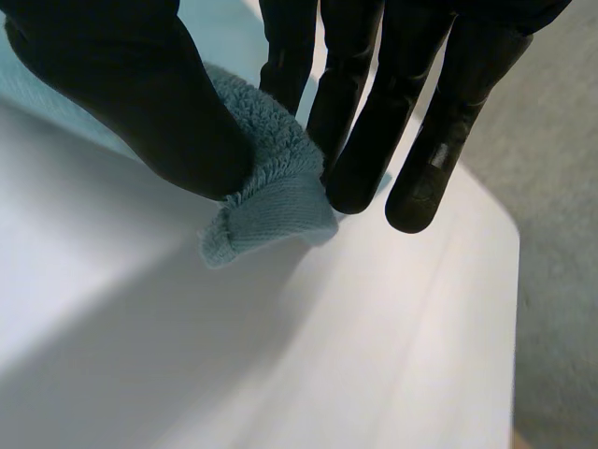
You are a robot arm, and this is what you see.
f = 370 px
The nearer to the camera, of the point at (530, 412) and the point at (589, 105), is the point at (589, 105).
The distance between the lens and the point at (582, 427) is 76.9 cm.
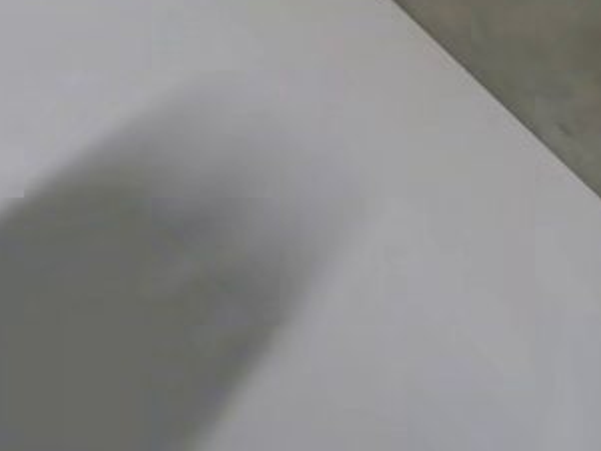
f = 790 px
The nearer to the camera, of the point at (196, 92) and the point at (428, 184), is the point at (196, 92).
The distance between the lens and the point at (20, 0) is 34.0 cm.
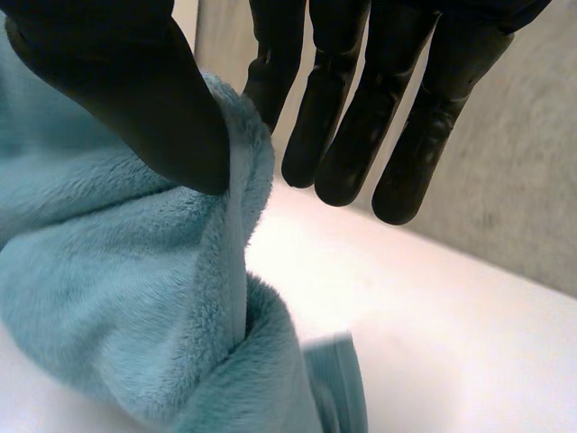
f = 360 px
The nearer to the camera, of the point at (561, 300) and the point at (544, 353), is the point at (544, 353).
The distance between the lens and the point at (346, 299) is 45.3 cm.
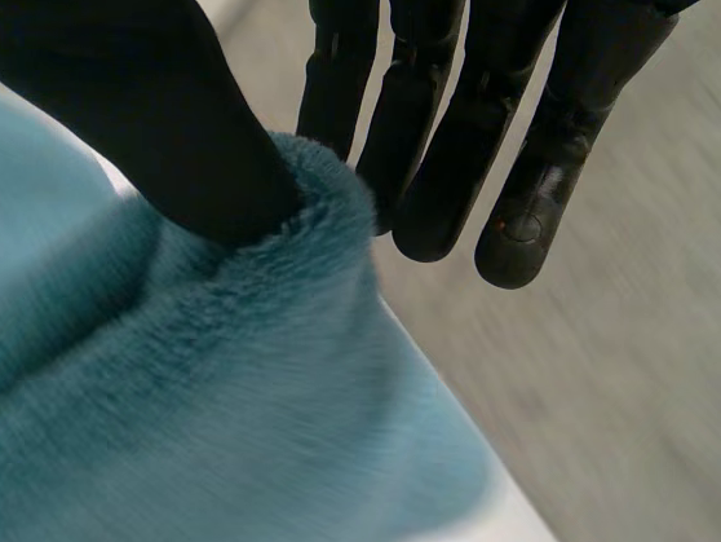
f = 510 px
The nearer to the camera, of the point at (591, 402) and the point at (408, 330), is the point at (591, 402).
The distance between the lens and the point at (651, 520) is 52.8 cm.
